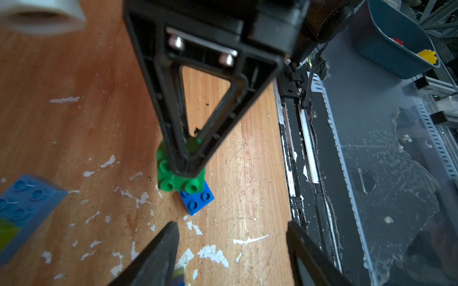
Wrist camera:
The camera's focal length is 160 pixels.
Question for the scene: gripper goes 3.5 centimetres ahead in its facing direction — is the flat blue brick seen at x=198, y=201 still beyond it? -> yes
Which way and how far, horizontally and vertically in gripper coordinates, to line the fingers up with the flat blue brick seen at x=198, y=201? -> left 1.5 inches, down 2.2 inches
